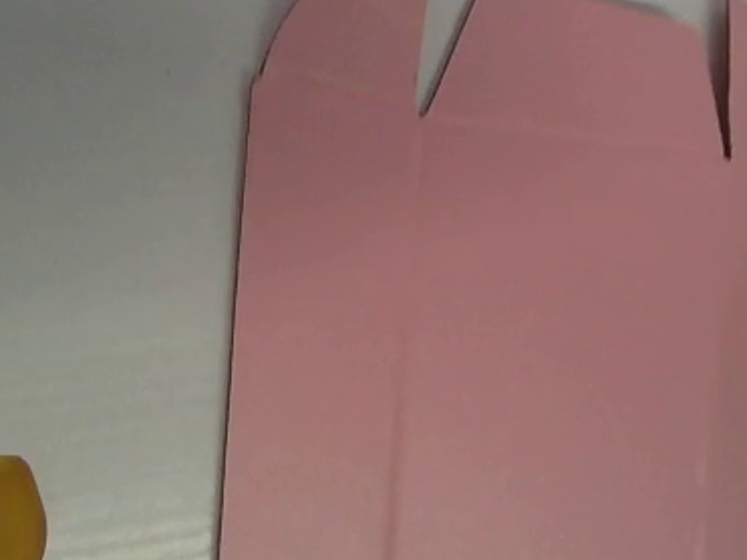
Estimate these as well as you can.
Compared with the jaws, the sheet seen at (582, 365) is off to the right.
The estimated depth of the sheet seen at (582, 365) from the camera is 220 mm.
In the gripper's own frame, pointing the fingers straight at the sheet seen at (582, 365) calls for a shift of 38 mm to the right and 65 mm down.
